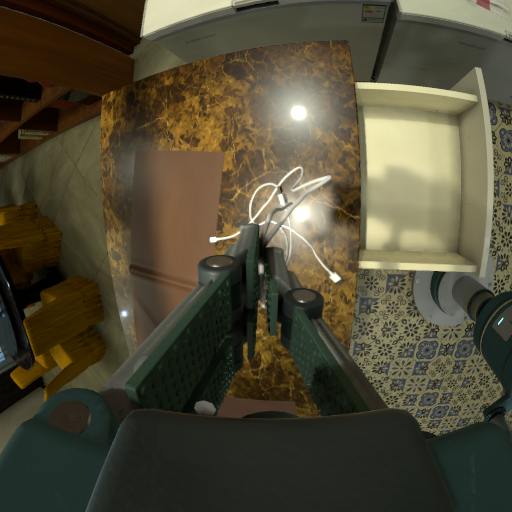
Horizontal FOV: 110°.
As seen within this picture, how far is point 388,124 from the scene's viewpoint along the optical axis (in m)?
0.557

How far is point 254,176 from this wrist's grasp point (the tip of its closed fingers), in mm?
388

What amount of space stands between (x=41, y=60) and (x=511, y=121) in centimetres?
268.0

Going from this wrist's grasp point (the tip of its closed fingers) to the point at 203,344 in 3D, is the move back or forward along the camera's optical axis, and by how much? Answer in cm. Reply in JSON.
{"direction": "back", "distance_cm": 8.8}

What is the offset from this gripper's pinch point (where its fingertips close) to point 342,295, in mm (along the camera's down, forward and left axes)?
(68, 351, -175)

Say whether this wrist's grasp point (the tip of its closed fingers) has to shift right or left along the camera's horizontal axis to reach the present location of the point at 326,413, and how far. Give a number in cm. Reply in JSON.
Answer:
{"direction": "right", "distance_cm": 2.2}

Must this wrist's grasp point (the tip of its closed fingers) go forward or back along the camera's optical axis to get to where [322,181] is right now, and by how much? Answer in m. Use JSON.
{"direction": "forward", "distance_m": 0.050}

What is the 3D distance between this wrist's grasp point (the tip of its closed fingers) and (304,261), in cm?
37.0

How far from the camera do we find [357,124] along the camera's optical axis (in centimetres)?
43.9

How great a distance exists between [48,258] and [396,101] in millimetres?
2864

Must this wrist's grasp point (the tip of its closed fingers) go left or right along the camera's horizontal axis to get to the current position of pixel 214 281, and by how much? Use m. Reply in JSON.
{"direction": "left", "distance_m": 0.020}

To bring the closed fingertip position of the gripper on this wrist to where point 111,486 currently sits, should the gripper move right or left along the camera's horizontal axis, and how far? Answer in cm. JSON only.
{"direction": "left", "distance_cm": 1.6}

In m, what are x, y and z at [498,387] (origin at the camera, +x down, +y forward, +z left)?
(1.011, 1.257, -1.864)

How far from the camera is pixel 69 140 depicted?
184.7 cm

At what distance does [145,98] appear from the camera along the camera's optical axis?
54.8 cm

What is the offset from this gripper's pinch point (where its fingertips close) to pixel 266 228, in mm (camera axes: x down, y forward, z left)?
(-32, 8, -3)

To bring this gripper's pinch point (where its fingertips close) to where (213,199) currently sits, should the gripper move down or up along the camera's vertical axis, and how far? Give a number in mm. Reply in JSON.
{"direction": "up", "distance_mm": 135}

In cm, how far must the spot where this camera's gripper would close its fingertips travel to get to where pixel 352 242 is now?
37.2

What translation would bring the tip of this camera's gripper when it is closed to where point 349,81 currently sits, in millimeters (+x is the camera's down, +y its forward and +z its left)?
(-353, 244, -178)

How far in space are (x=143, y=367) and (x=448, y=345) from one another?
189.0 centimetres
